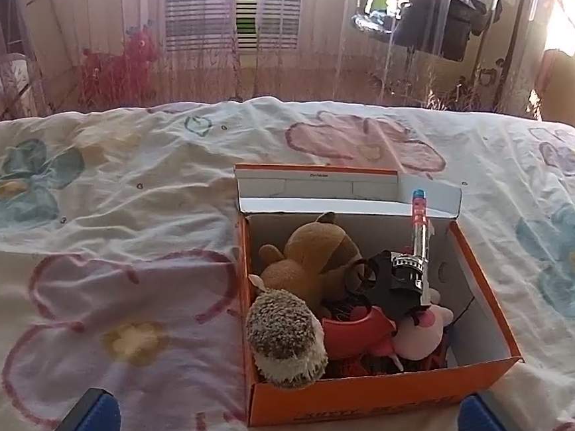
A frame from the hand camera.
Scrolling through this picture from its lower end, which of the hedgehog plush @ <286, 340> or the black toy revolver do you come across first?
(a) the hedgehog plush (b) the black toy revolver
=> (a) the hedgehog plush
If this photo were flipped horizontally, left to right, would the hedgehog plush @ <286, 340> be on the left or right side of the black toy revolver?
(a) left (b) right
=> (b) right
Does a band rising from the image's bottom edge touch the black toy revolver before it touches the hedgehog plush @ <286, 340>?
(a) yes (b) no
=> (b) no
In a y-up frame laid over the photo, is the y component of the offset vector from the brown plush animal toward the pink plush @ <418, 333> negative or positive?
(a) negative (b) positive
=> (a) negative
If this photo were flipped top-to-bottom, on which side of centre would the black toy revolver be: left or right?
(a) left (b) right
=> (b) right
